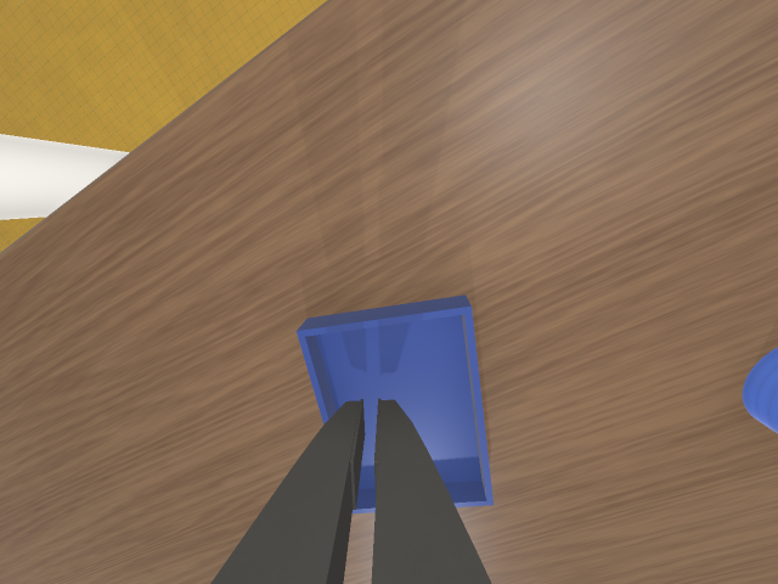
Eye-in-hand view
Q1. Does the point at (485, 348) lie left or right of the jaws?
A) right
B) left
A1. A

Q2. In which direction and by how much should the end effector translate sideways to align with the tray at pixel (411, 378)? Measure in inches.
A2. right by 0.7 inches

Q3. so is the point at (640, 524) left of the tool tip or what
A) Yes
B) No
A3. B

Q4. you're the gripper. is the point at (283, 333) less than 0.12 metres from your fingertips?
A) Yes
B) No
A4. A

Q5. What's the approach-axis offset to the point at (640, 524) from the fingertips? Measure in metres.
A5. 0.016 metres

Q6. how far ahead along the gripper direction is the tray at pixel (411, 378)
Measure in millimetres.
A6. 10 millimetres

